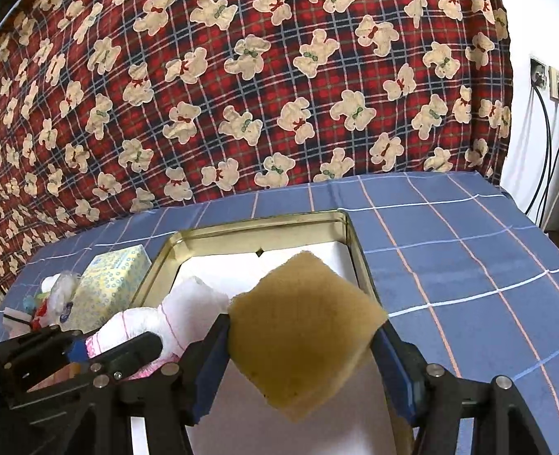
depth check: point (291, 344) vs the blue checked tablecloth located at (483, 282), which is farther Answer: the blue checked tablecloth located at (483, 282)
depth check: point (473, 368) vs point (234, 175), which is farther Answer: point (234, 175)
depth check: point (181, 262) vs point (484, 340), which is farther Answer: point (181, 262)
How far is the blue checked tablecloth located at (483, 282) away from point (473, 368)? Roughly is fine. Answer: 4 inches
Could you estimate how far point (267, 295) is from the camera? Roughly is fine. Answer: 4 inches
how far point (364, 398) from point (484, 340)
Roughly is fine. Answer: 5 inches
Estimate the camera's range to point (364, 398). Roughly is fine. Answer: 5 inches
